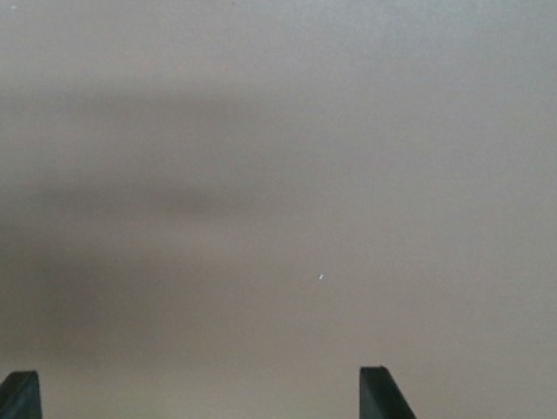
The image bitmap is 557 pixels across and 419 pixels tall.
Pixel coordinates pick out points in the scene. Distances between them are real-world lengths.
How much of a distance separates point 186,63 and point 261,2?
97 mm

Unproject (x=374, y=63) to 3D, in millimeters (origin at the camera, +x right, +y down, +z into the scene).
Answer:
(96, -147, 546)

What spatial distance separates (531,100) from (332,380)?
0.382 metres

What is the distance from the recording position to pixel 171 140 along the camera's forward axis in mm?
574

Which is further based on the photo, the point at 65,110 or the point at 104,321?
the point at 104,321

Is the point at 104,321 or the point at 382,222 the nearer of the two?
the point at 382,222

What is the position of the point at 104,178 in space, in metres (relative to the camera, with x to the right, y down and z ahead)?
(-0.194, -0.034, 0.588)

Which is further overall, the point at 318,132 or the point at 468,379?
the point at 468,379

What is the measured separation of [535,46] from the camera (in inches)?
21.25

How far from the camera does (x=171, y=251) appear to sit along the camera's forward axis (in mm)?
614

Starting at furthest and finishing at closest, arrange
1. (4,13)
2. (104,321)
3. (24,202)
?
(104,321)
(24,202)
(4,13)

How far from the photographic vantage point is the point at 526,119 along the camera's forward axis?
56.3 cm

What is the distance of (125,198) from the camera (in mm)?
595

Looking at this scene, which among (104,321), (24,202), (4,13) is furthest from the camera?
(104,321)

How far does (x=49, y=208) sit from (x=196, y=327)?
22.0 cm

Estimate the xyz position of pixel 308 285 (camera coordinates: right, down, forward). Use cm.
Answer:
(3.3, 8.5, 62.5)

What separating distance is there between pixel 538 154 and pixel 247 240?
31.8 centimetres

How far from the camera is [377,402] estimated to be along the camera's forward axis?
0.135 metres

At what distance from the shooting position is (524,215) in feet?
1.952

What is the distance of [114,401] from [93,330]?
0.334 ft

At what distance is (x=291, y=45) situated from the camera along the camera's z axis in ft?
1.775

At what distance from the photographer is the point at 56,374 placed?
2.194ft

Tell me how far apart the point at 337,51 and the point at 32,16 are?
31.7 centimetres
